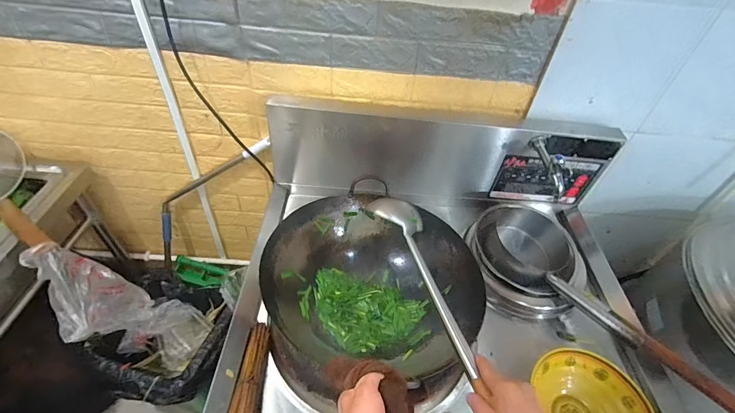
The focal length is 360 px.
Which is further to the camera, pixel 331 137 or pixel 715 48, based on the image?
pixel 331 137

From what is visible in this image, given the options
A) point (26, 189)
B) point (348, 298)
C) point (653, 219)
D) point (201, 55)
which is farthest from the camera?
point (653, 219)

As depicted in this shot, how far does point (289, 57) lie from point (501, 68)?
48.5 centimetres

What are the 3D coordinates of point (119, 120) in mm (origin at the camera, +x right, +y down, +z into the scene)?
(-643, -224, 932)

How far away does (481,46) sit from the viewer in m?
0.794

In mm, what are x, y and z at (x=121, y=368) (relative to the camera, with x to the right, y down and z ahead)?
(-637, 420, 930)

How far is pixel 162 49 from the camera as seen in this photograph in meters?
0.804

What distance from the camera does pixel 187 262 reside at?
1160mm

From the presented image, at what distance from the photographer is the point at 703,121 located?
870mm

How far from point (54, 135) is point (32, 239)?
33.1 cm

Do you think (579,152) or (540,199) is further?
(540,199)

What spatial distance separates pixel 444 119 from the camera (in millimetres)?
932

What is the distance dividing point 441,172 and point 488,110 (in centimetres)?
30.1

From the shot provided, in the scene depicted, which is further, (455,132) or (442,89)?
(455,132)

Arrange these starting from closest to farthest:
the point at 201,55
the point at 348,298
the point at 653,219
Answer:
the point at 348,298 → the point at 201,55 → the point at 653,219

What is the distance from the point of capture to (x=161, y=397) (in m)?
0.901

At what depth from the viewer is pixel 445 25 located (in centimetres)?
76.1

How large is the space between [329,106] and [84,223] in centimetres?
80.7

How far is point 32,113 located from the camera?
915 millimetres

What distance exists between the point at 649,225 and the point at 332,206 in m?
1.000

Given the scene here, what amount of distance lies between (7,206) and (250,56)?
67.8 centimetres

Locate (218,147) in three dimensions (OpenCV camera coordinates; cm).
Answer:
(-40.2, -15.9, 97.2)

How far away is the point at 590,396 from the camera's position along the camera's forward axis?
66.2cm
